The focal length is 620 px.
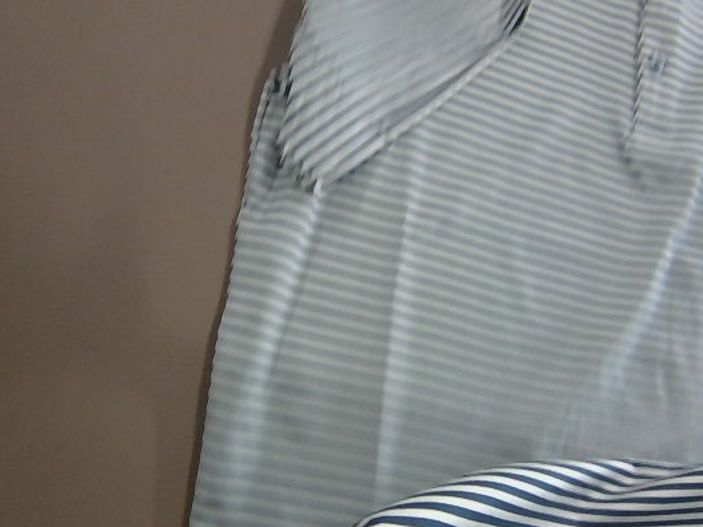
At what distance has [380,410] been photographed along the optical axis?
27.9 centimetres

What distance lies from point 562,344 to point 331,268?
0.399 ft

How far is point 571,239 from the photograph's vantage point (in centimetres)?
32.4

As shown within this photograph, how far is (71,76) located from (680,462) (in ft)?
1.136

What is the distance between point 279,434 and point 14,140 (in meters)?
0.170

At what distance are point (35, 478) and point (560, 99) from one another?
30.8 cm

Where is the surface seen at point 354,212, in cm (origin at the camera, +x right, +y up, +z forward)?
(0.1, 2.4, 29.1)

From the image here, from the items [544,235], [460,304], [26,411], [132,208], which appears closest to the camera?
[26,411]

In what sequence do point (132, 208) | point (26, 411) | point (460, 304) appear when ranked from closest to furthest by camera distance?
point (26, 411) < point (132, 208) < point (460, 304)

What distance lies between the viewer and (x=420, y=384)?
28.6 centimetres

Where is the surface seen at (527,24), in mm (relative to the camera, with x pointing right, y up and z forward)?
(94, 127, 335)

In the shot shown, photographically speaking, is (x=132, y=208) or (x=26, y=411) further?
(x=132, y=208)

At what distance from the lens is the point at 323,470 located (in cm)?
26.9

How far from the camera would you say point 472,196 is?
0.312m

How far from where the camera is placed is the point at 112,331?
258mm

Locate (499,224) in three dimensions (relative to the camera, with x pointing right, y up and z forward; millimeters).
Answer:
(74, 19, 313)

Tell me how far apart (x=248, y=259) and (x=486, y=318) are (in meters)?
0.117

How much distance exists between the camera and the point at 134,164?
0.271 m

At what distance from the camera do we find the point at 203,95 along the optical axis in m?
0.284

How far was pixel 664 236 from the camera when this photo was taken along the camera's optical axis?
1.116 feet

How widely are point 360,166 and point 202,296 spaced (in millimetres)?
96

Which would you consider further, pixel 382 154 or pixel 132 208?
pixel 382 154

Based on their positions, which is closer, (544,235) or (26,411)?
(26,411)
